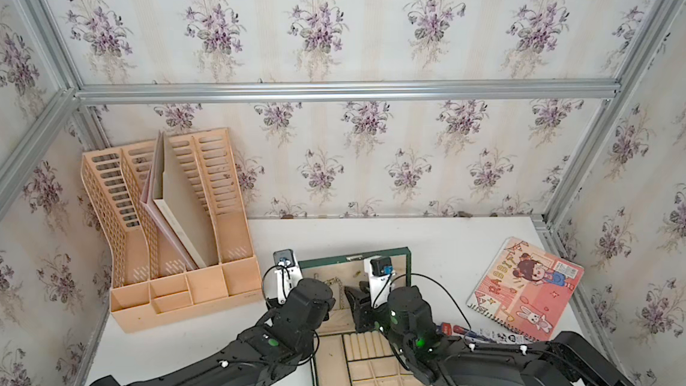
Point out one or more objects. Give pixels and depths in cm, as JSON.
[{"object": "peach plastic file organizer", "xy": [166, 217], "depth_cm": 87.7}, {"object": "beige folder in organizer", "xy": [175, 194], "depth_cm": 101.4}]
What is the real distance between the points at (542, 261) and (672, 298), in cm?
30.1
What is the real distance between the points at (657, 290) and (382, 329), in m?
0.605
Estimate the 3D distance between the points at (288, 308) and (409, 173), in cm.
67.3
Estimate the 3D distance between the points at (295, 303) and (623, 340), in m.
0.815
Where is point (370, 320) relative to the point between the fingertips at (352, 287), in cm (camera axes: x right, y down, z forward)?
2.9, 5.6, -8.8
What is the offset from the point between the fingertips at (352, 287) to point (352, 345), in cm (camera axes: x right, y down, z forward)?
0.0, 12.3, 1.7
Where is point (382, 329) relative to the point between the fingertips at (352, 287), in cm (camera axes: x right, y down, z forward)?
4.7, 6.8, -11.6
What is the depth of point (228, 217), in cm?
121.3
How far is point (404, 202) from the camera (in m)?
1.238
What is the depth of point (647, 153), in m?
0.938
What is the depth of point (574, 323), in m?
1.026
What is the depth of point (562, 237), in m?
1.243
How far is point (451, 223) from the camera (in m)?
1.258
